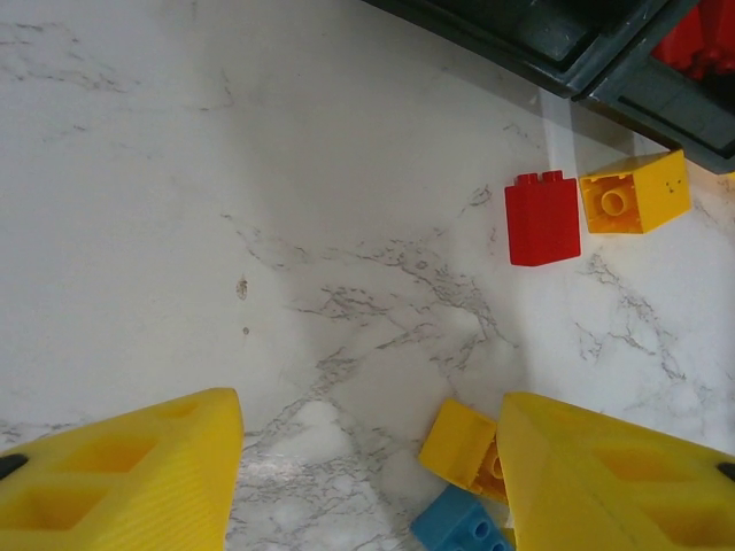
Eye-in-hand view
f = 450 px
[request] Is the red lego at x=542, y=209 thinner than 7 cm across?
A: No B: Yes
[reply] B: Yes
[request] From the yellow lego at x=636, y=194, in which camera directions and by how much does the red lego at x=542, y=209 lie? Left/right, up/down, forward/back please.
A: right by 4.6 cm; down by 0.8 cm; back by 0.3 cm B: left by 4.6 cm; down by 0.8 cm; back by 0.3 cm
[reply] B: left by 4.6 cm; down by 0.8 cm; back by 0.3 cm
